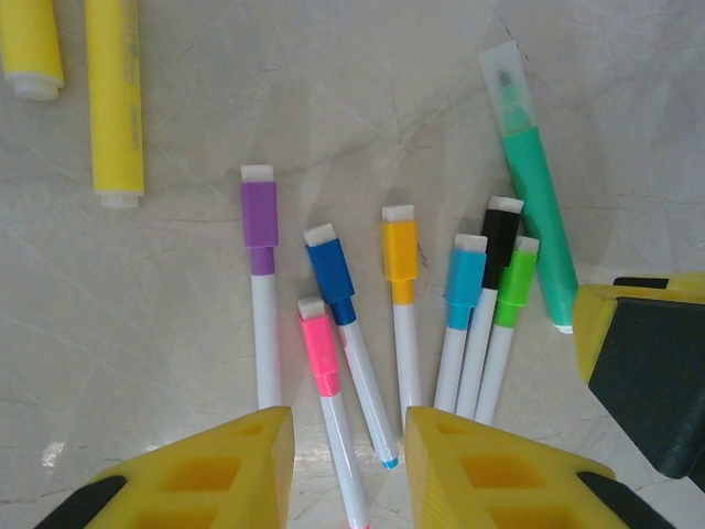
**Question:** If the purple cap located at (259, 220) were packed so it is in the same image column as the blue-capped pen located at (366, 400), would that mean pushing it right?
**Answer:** Yes.

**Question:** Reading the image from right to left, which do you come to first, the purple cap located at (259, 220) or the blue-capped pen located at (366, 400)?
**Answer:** The blue-capped pen.

